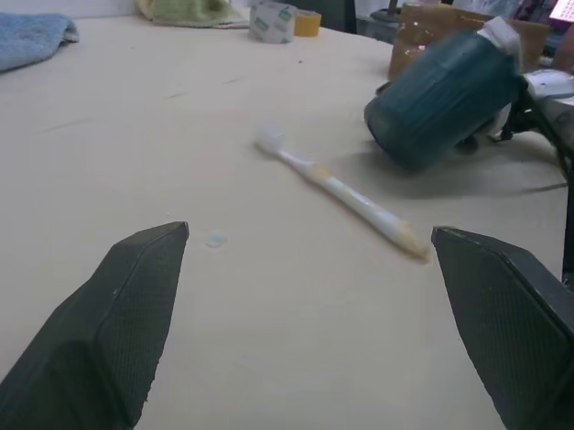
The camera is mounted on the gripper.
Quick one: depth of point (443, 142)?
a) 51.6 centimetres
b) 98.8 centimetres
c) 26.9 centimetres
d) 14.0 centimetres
c
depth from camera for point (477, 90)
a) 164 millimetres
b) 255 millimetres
b
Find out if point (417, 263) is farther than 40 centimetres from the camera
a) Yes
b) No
b
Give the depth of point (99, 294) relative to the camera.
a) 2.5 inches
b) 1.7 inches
a
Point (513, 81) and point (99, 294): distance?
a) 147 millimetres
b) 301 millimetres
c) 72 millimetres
b
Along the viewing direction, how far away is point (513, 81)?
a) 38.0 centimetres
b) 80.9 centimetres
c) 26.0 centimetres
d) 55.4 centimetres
c
